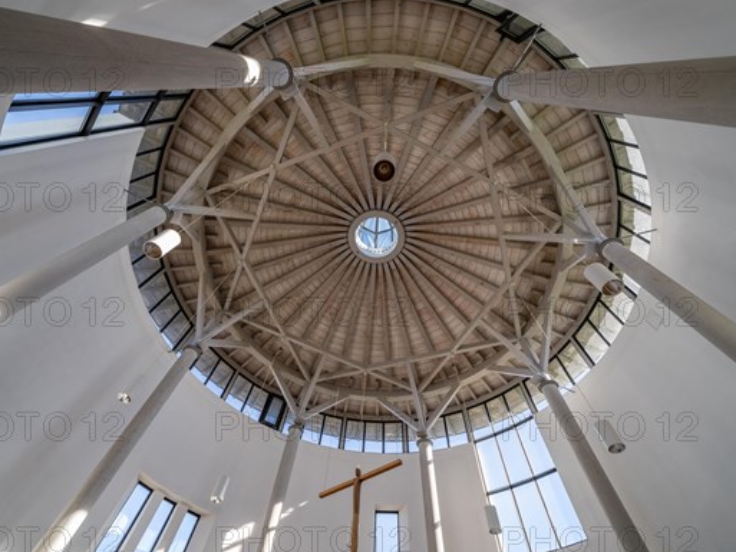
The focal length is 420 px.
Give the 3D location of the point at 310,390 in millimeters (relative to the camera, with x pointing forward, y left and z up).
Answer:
(18104, 2506, -4965)

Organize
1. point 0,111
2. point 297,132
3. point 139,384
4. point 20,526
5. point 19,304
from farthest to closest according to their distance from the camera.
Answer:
point 297,132 > point 139,384 > point 20,526 > point 0,111 > point 19,304

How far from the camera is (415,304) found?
1974 centimetres

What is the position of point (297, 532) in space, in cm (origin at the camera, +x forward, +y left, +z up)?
(1611, 272, -988)

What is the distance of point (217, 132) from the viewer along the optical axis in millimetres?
14951

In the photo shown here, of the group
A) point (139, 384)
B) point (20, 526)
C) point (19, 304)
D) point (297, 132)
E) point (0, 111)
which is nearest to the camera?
point (19, 304)

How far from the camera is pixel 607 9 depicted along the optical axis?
790cm

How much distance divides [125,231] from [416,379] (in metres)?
15.1

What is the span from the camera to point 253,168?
1646 cm

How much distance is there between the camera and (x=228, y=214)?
45.6 ft

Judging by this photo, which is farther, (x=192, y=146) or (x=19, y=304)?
(x=192, y=146)

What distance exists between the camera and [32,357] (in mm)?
11171

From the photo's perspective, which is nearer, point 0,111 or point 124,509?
point 0,111

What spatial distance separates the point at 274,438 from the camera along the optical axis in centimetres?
1867

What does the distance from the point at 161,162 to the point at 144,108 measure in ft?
9.63

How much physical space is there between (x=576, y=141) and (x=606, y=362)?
25.7ft

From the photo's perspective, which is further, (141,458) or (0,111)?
(141,458)

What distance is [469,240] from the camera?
1781 cm

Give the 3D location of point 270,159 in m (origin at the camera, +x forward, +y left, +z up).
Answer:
(16.41, 3.88, 4.61)

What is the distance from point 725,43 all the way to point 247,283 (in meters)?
17.4

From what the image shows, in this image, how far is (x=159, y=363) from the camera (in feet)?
52.2

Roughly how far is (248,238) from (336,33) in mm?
7552

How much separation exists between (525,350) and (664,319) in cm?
489
